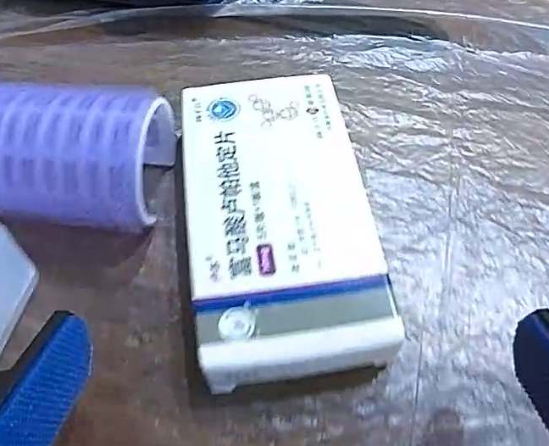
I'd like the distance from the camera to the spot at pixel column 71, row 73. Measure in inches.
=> 8 inches
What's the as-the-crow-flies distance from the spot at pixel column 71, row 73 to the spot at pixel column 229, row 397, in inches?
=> 6 inches
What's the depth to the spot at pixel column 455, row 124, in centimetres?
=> 19 centimetres
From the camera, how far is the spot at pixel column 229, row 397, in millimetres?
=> 135 millimetres
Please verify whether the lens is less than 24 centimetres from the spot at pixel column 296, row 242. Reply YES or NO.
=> YES
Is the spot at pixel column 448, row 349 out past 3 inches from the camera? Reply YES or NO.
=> YES
